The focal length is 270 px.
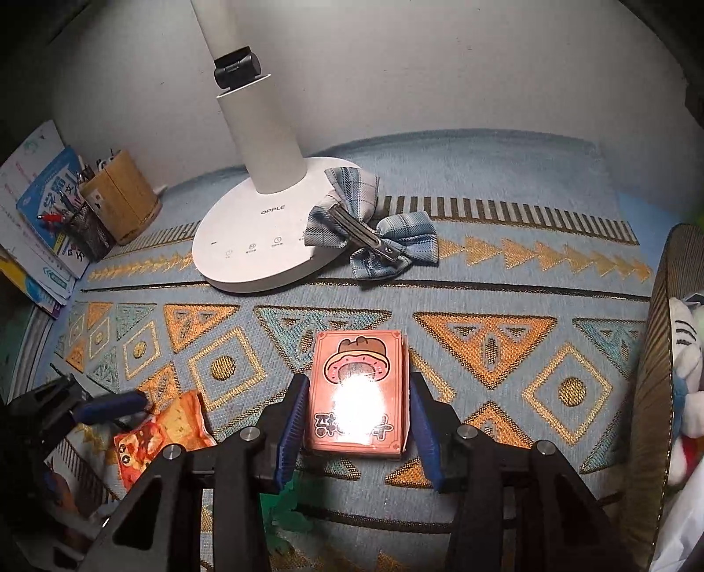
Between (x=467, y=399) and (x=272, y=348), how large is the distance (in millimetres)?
111

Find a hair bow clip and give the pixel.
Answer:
(370, 237)

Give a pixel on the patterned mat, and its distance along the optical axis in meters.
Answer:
[506, 273], 0.151 meters

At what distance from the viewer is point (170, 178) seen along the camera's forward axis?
29.7 cm

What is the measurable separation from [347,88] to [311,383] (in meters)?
0.25

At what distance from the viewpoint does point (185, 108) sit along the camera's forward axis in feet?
0.67

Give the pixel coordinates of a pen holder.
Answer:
[119, 203]

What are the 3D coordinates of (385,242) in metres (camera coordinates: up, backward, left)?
(0.041, -0.157, -0.018)

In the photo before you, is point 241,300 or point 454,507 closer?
point 454,507

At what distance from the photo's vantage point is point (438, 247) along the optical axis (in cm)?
17.1

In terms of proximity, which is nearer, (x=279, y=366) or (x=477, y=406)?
(x=477, y=406)

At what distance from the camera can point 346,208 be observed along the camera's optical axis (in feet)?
0.51

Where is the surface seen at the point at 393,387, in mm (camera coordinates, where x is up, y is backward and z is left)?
(-32, -111, -16)

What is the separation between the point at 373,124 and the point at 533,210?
0.17 meters

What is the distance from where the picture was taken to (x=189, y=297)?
0.19 meters

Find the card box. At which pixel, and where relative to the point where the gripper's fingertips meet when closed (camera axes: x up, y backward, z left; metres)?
[359, 392], offset (0.002, 0.016, -0.001)

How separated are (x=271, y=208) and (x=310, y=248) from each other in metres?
0.07

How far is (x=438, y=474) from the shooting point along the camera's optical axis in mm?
66

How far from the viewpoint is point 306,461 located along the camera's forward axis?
0.12m

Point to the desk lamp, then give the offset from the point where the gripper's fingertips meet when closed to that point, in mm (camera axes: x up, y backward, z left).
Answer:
(264, 229), offset (98, -59, 68)

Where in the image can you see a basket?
[660,352]

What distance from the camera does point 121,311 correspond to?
0.682ft

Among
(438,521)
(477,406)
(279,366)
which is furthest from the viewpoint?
(279,366)
